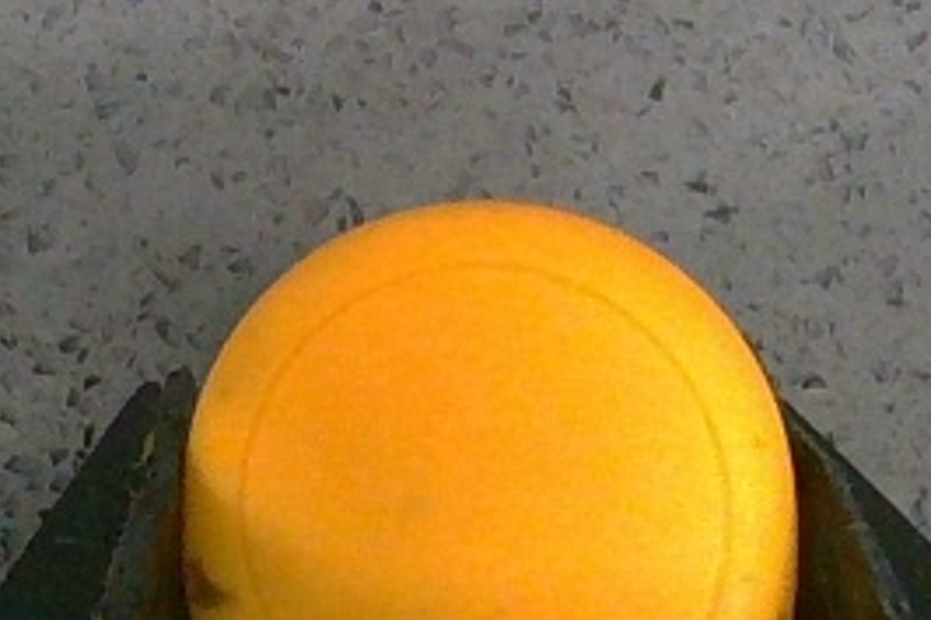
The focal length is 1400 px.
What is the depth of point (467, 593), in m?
0.08
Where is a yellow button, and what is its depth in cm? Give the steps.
Position in the image: (488, 523)
Edge pixels: (187, 534), (792, 534)
Size in the image = 792 - 187 = 605 px
Real size ~ 3.5 cm
Depth = focal length * real size / size in the image = 1400 * 3.5 / 605 = 8.1 cm
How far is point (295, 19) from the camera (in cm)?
17.7
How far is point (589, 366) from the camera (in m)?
0.08
